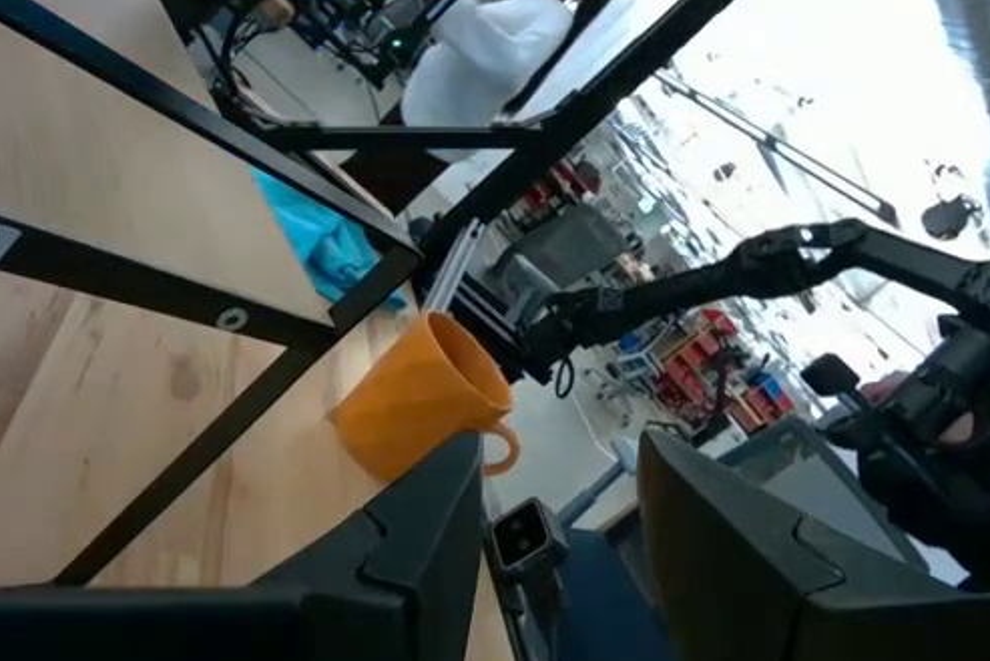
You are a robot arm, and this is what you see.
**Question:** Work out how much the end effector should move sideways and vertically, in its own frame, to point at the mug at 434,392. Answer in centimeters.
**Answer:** Go 6.1 centimeters left and 11.4 centimeters down.

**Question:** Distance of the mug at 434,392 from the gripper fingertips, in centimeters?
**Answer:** Estimated at 31.7 centimeters.

